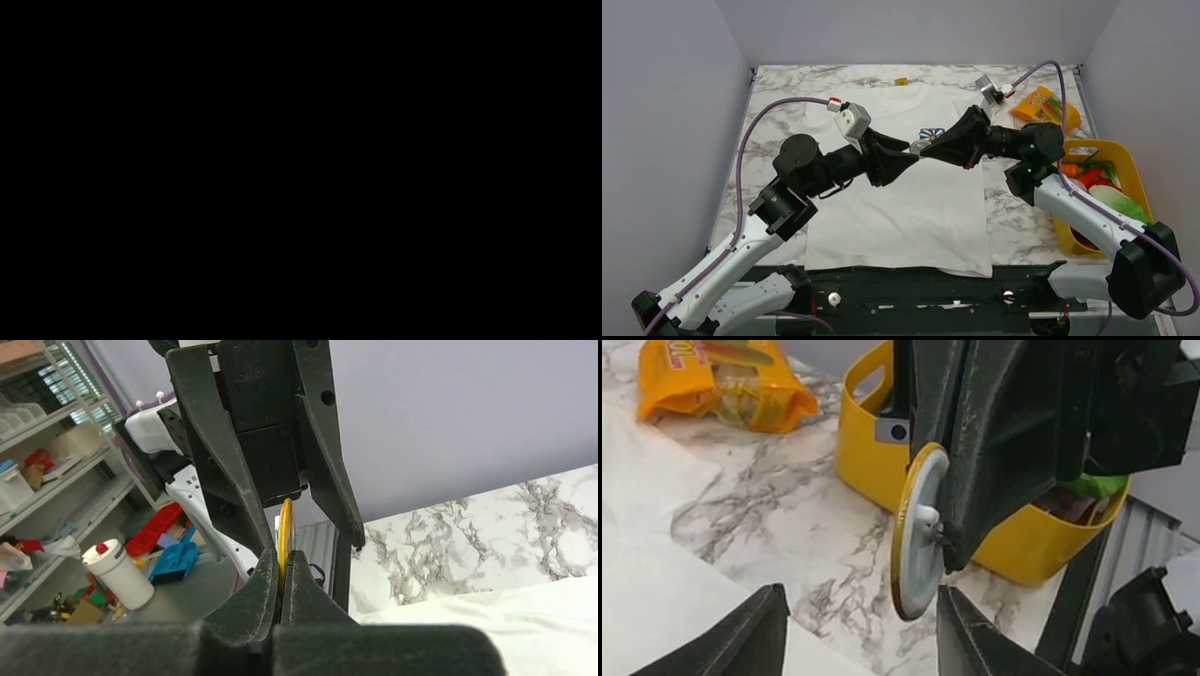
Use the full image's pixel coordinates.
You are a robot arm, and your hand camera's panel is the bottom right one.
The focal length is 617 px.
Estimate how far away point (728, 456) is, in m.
0.685
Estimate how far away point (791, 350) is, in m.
0.913
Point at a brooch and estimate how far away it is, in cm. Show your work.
Location: (919, 531)
Edges: (914, 619), (922, 448)
Apparent size = sqrt((922 - 914)**2 + (619 - 448)**2) = 171 px
True size ~ 4.1 cm
Distance from the camera = focal length * true size / apparent size = 617 * 4.1 / 171 = 14.8 cm
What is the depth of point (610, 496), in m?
0.599
